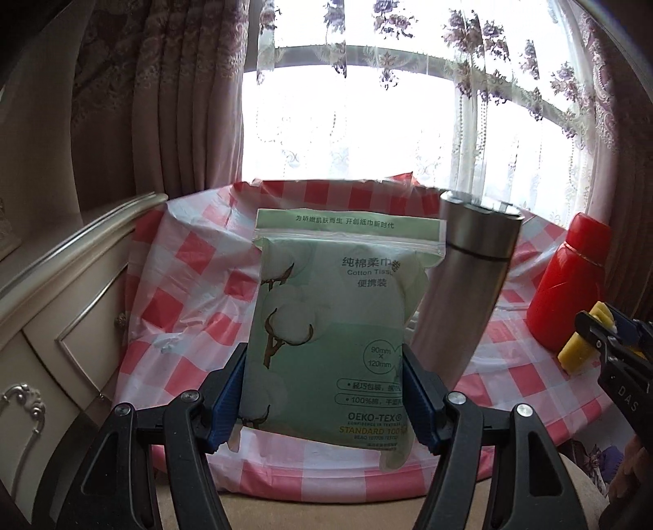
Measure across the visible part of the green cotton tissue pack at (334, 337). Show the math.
True size ≈ 6.2 cm
Opposite edges: (250, 329), (402, 344)
Size in the image = √((402 - 250)² + (344 - 329)²) = 153 px
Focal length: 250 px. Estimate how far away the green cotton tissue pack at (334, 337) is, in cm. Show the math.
Depth = focal length × true size / size in the image = 250 × 6.2 / 153 = 10.1 cm
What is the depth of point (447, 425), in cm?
6.0
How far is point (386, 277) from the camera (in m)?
0.102
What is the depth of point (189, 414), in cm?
6.0
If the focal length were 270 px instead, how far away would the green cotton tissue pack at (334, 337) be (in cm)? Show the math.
Depth = focal length × true size / size in the image = 270 × 6.2 / 153 = 10.9 cm
